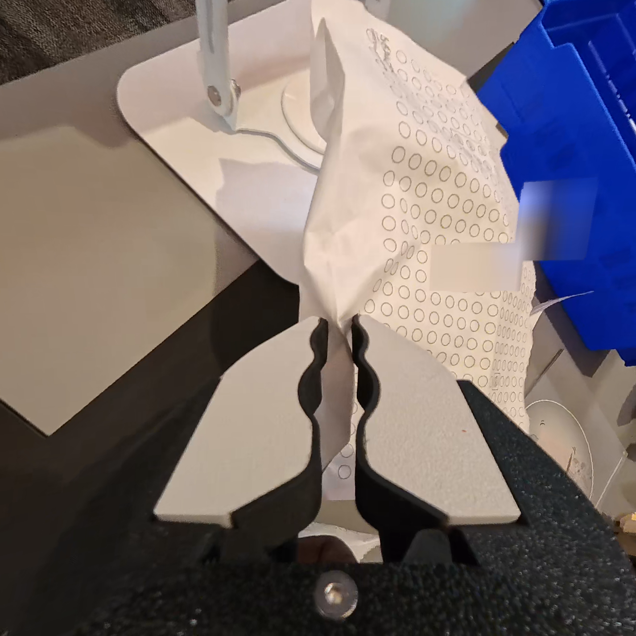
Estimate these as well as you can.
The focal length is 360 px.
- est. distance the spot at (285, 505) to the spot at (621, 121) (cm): 53.7
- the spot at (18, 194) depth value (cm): 19.5
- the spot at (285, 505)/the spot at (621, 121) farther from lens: spot at (621, 121)
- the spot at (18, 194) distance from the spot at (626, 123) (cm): 54.6
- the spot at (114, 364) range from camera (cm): 18.8
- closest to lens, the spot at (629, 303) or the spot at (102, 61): spot at (102, 61)
